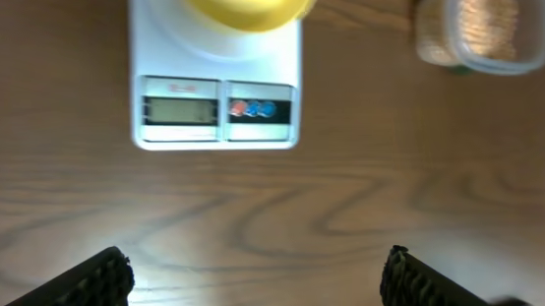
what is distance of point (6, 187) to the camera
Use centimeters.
23.9

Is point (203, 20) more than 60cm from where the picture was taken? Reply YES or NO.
NO

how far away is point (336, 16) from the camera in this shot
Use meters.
0.357

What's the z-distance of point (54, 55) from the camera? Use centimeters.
25.0

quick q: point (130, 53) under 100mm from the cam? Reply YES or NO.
NO

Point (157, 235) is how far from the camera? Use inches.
11.3

